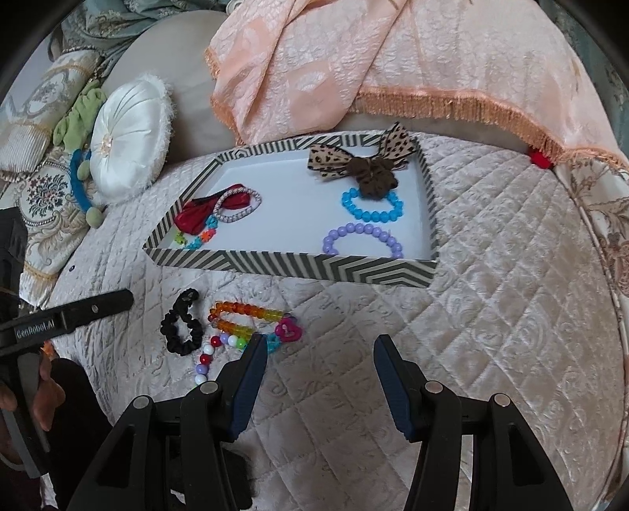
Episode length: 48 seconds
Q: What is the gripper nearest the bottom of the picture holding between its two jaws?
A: It isn't holding anything; its jaws are open and empty.
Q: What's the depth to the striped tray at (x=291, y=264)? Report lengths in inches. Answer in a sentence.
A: Its depth is about 7.9 in.
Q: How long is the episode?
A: The episode is 48 seconds long.
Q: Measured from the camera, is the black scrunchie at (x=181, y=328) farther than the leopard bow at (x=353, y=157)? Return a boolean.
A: False
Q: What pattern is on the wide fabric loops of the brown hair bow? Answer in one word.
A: Spotted
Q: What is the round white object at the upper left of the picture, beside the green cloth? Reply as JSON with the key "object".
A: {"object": "cushion"}
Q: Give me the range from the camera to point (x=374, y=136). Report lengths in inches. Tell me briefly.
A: Estimated at 11.5 in.
